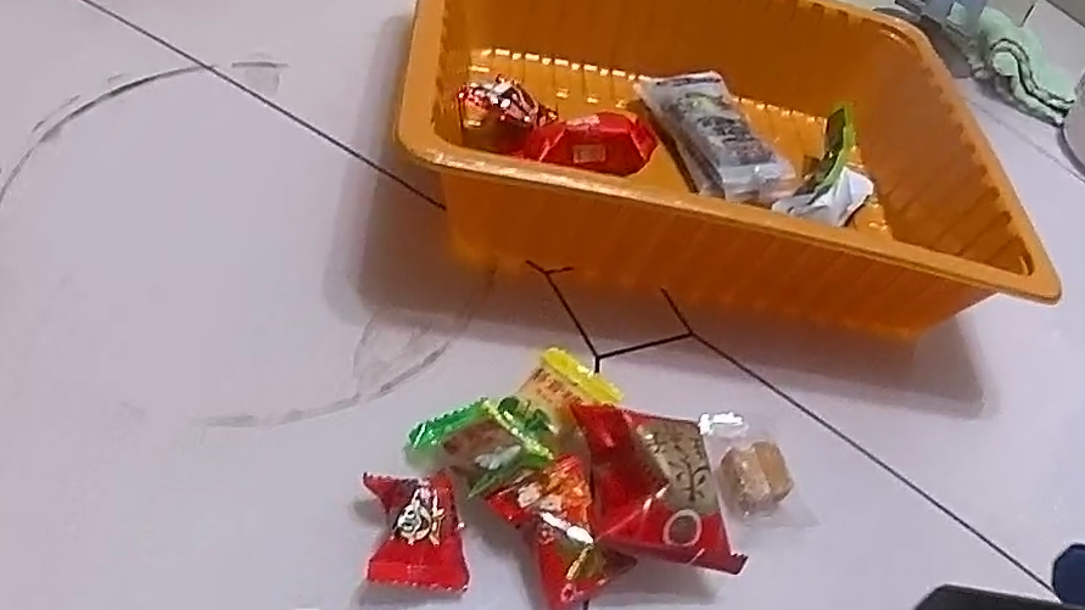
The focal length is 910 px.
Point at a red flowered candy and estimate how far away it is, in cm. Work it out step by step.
Position in the image: (420, 555)
Edges: (414, 477), (418, 589)
Size in pixels = √((418 − 414)² + (589 − 477)²) = 112 px
True size ≈ 3.4 cm
Depth = focal length × true size ÷ size in pixels = 910 × 3.4 ÷ 112 = 27.6 cm
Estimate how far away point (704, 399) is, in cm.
33.9
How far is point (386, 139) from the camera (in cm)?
39.8
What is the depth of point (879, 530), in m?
0.318
